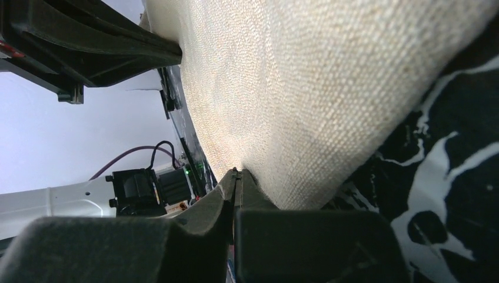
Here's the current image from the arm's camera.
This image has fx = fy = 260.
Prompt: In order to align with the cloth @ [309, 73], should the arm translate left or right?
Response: Right.

